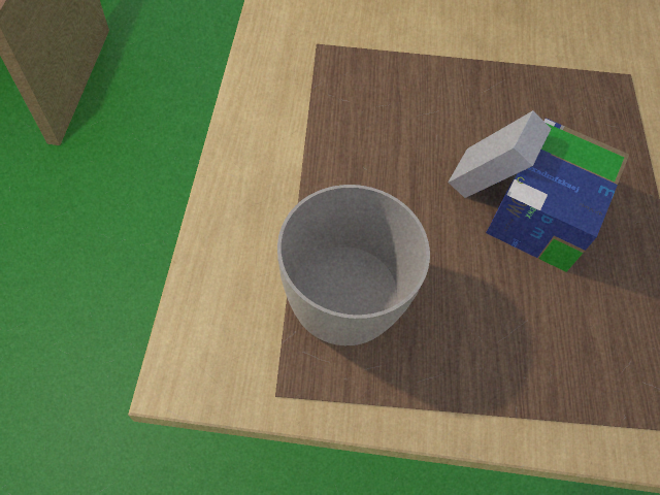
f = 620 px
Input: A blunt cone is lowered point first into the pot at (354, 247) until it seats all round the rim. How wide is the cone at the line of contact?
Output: 129 mm
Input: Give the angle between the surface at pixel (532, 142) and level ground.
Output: 27°
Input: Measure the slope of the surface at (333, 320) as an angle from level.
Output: 89°
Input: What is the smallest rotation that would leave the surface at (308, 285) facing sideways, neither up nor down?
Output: 90°
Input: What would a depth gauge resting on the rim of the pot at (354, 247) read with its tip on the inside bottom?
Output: 93 mm
